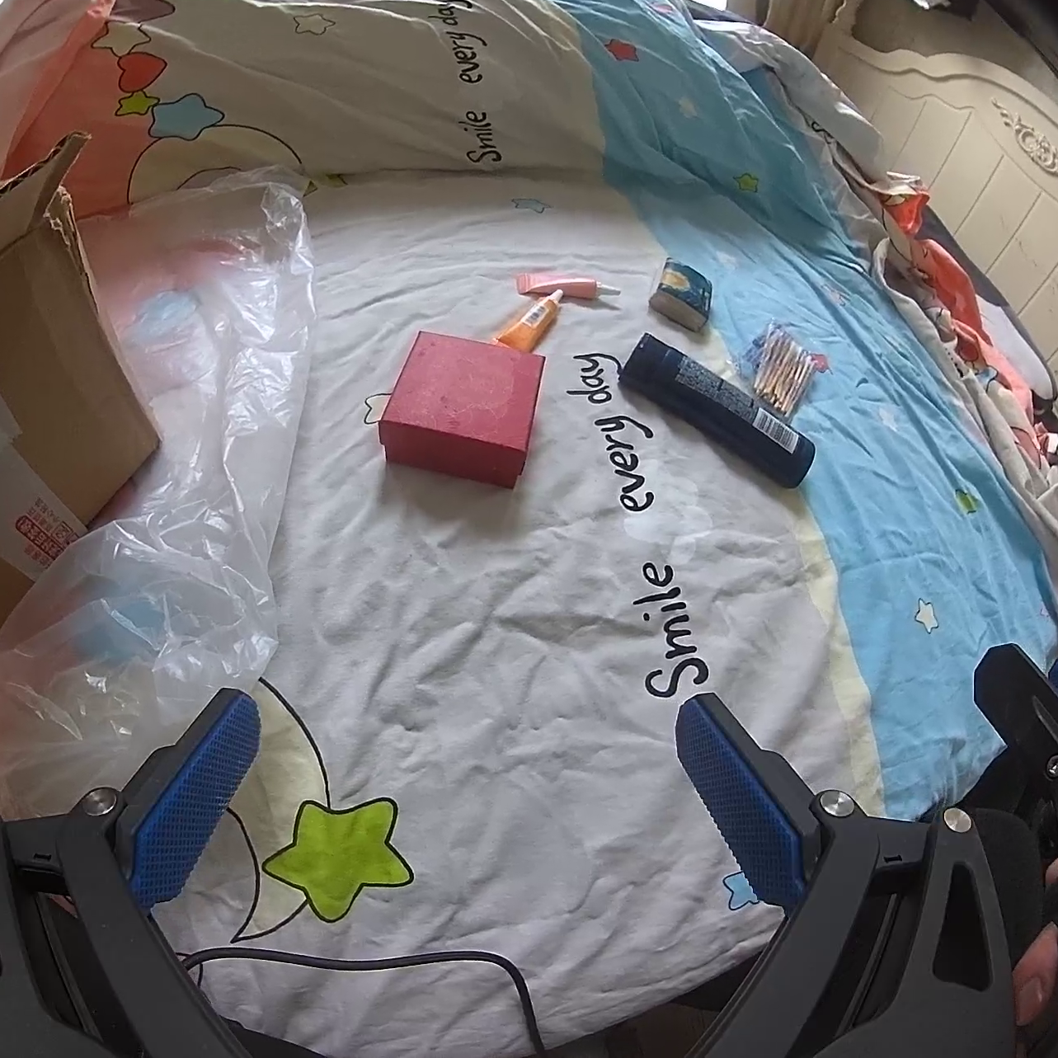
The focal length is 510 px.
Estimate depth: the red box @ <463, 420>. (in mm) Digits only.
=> 228
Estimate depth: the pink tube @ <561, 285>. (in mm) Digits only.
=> 322
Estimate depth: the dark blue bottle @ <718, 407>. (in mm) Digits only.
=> 269
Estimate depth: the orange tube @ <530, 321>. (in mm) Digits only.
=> 299
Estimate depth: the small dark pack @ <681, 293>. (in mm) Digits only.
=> 315
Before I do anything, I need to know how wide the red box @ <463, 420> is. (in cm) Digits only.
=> 7
